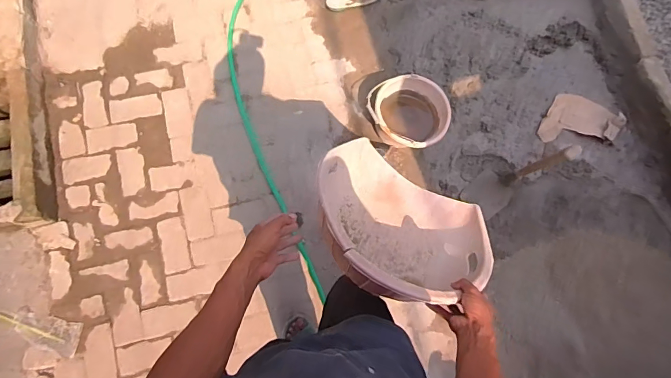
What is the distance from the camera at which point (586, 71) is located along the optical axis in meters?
1.987

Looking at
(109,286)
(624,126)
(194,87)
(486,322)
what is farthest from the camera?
(624,126)

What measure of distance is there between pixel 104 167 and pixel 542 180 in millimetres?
1894

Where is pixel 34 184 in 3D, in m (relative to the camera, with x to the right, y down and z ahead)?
(-1.109, -0.018, 1.493)

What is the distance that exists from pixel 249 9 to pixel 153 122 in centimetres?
66.8

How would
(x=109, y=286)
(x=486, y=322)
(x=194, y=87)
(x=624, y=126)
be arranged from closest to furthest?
1. (x=486, y=322)
2. (x=109, y=286)
3. (x=194, y=87)
4. (x=624, y=126)

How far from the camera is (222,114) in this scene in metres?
1.697

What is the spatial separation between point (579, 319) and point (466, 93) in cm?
104.8

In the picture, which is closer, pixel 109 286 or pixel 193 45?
pixel 109 286

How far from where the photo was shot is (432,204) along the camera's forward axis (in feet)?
3.498

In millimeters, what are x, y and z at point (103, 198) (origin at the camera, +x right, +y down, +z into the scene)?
(-928, 38, 1615)

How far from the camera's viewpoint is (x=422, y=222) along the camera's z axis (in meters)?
1.025

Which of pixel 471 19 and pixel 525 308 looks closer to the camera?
pixel 525 308

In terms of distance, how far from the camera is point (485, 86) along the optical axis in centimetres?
184.5

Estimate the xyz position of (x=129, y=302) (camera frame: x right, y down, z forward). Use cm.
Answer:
(-76.9, 42.4, 151.1)

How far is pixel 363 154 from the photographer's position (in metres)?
1.043

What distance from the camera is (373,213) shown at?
3.259ft

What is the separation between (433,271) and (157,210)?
1.144 meters

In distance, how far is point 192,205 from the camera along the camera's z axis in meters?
1.601

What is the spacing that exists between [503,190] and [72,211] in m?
1.799

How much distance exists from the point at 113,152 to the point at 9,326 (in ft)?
2.361

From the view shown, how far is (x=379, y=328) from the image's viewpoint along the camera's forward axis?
0.761m

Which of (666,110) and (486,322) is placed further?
(666,110)
